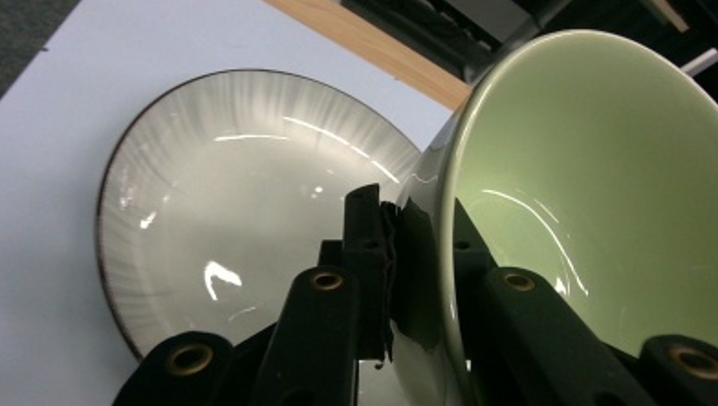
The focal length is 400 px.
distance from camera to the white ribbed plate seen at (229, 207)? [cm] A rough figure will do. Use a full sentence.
Seen from the camera, the white ribbed plate seen at (229, 207) lies at a depth of 18 cm.
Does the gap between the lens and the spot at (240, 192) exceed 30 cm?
Nope.
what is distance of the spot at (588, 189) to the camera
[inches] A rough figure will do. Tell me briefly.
The depth of the spot at (588, 189) is 6 in.
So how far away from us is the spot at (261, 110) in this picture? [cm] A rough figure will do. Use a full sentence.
In this image, the depth of the spot at (261, 110) is roughly 20 cm.
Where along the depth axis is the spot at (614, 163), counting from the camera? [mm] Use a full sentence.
The distance between the lens and the spot at (614, 163) is 156 mm.
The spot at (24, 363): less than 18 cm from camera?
Yep.
